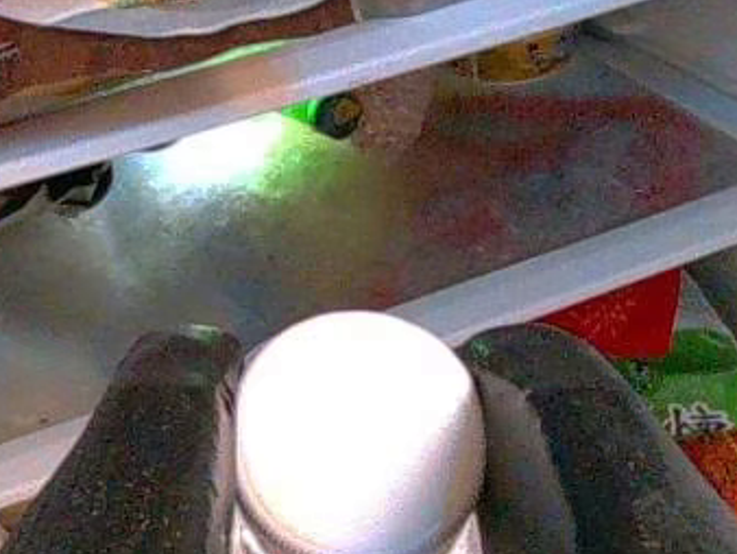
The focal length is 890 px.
* **point [171, 99] depth value:** 28.7 cm
* **point [254, 27] depth value:** 24.5 cm
* **straight-line distance point [171, 99] to point [271, 238]:** 21.6 cm
* **foreground pick, point [378, 103] vs point [35, 121]:** point [35, 121]
* **dist point [35, 121] to point [254, 27]:** 8.5 cm
* **point [441, 288] camera depth:** 44.4 cm
* **distance point [441, 288] to point [378, 103]:** 15.3 cm
* **point [271, 238] distance to camera:** 50.0 cm
